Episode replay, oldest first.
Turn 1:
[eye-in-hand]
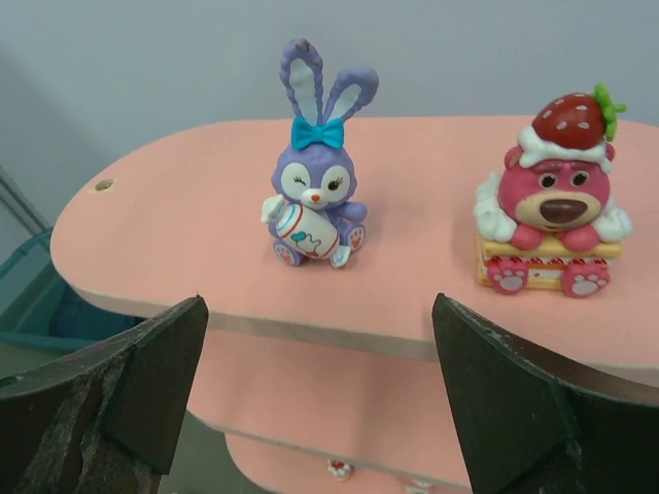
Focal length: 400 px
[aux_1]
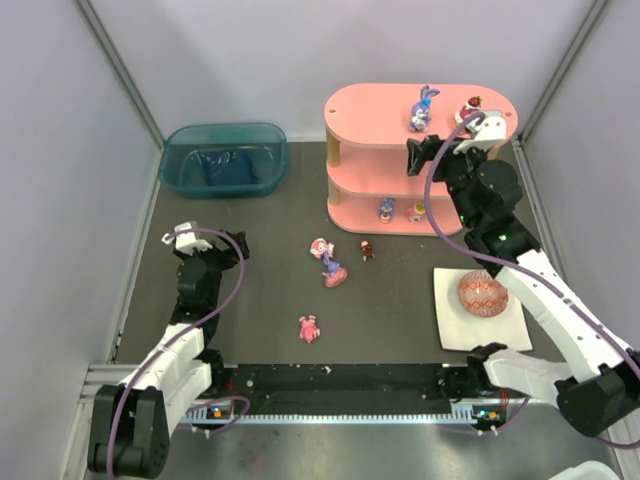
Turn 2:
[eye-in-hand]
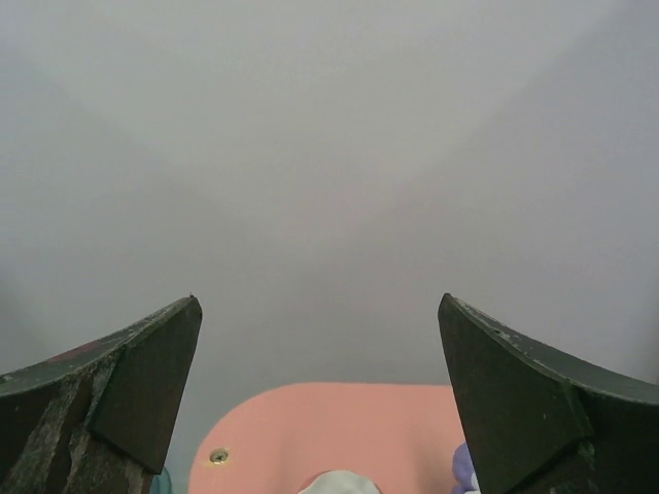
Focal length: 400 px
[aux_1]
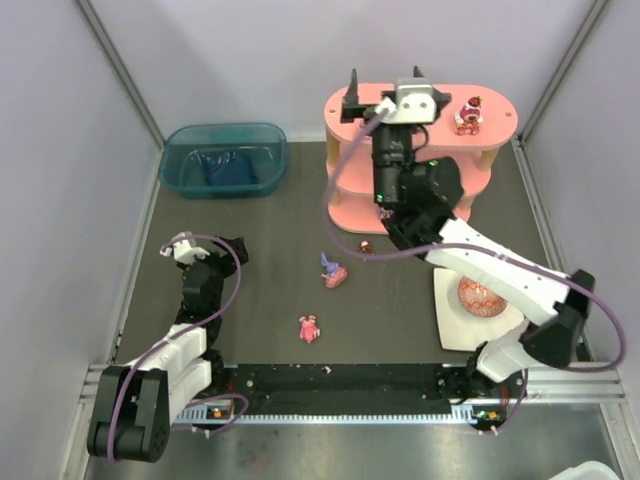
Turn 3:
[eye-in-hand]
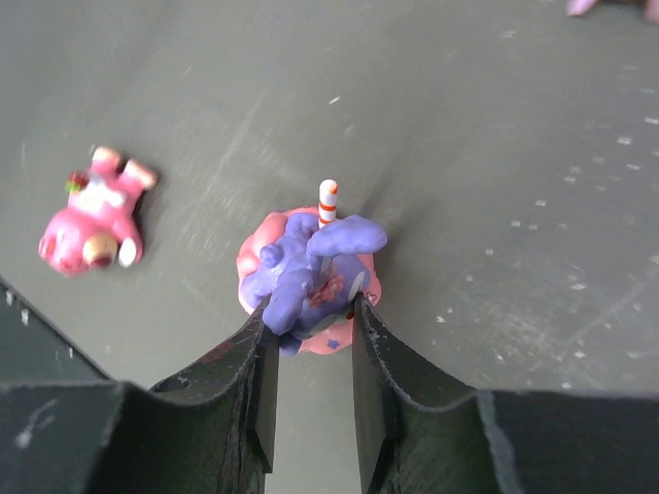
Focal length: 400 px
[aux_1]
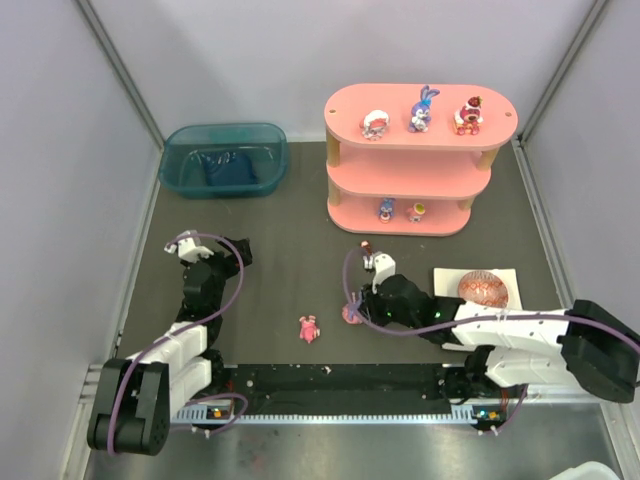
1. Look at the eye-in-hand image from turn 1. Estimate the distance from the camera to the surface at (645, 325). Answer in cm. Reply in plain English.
The surface at (645, 325) appears at a camera distance of 14.6 centimeters.
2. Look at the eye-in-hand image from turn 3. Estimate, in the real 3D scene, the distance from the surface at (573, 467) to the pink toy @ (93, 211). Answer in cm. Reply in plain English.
A string stretched from the surface at (573, 467) to the pink toy @ (93, 211) would measure 21.5 centimeters.
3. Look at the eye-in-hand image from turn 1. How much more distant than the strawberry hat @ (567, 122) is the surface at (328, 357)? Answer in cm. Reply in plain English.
The depth gap between the strawberry hat @ (567, 122) and the farther surface at (328, 357) is 21.9 centimeters.
